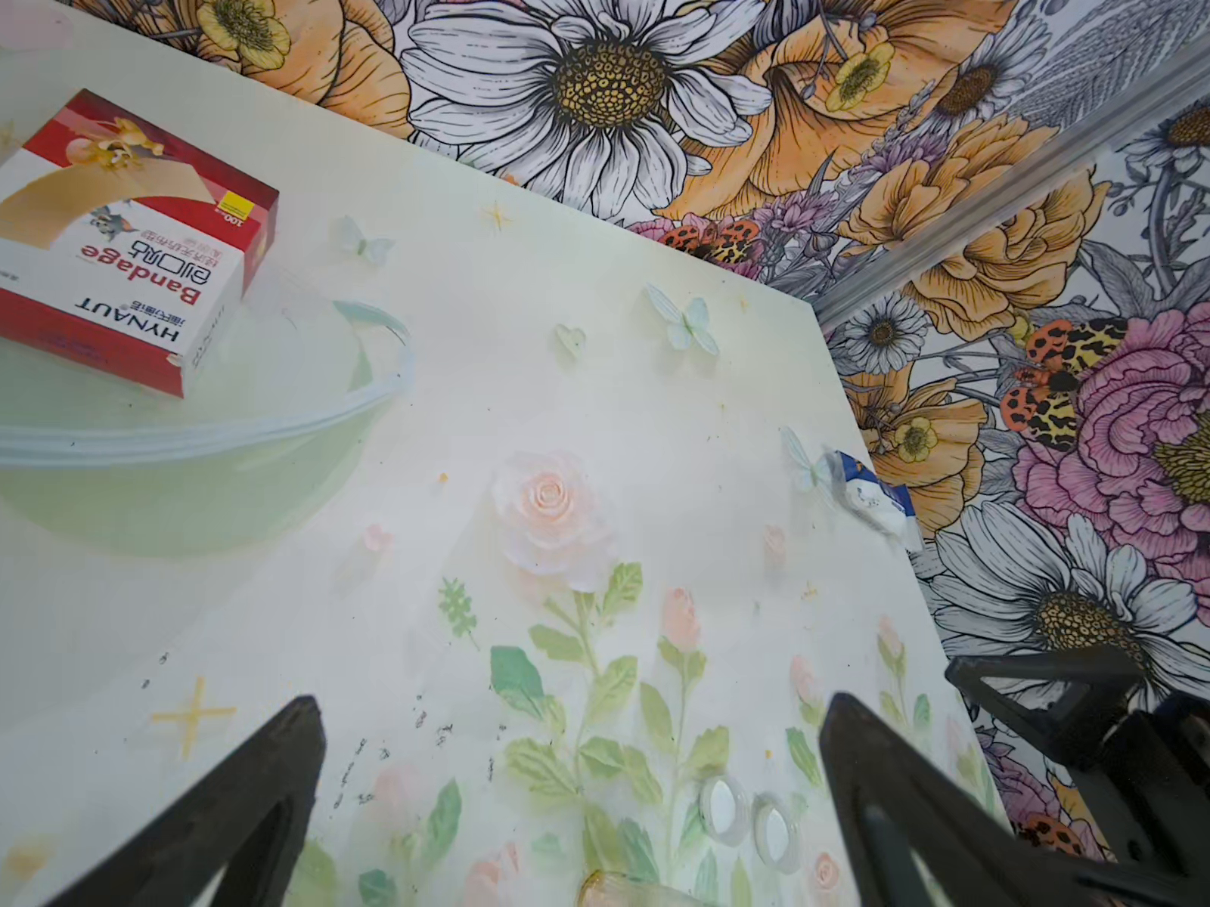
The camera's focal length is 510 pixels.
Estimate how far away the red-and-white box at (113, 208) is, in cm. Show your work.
True span ≈ 13.6 cm
Edges: (39, 349), (157, 127)
Apparent span = √((157 − 39)² + (349 − 127)²) = 251 px
Distance from the camera = focal length × true span / apparent span = 510 × 13.6 / 251 = 27.6 cm
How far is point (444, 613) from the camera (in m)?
0.328
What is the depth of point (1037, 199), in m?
0.672
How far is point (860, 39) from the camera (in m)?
0.472
